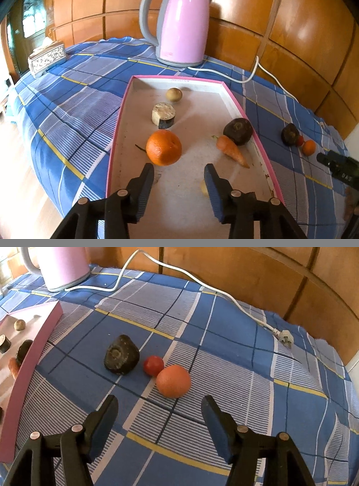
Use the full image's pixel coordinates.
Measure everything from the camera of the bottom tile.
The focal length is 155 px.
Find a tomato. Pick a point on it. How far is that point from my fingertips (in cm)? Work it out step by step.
Where the fingertips would meet: at (160, 398), depth ≈ 12.9 cm
Tomato: at (153, 365), depth ≈ 18.6 cm
Ahead = object depth − fingertip depth = 18.6 − 12.9 = 5.7 cm
Right of the fingertips ≈ -0.7 cm
Down from the fingertips ≈ -2.4 cm
Distance = √(ahead² + right² + down²) = √(5.7² + (-0.7)² + (-2.4)²) = 6.2 cm
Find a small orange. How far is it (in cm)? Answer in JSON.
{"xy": [173, 381], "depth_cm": 15.7}
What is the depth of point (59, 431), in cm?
13.5
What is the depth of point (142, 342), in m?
0.23
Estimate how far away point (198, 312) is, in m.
0.29
